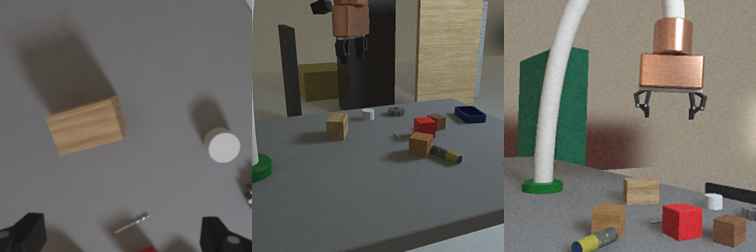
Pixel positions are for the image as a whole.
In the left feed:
Q: Range to the block @ (x=87, y=125) in cm? Leave out the unit.
A: 22.7
Q: Is the pointing axis of your fingers within 5 cm of the drill bit? (Y/N)
A: N.
Q: Does the end effector need a leftward or rightward shift to align with the block @ (x=87, y=125)?
A: left
Q: how much the gripper must go left-right, up-down and front-back for touching the cylinder in cm?
A: right: 8.8, up: 0.2 and forward: 14.0
Q: How much further along its pointing direction must the tool tip go to reach the level of the drill bit in cm? Leave out the unit.
A: 16.4
